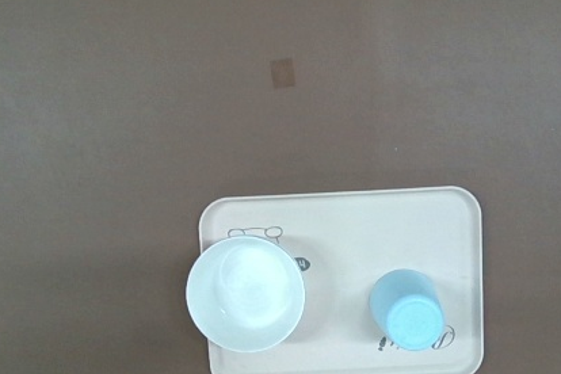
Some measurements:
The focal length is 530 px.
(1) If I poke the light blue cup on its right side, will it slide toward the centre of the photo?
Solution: Yes.
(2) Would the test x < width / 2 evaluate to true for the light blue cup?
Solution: No.
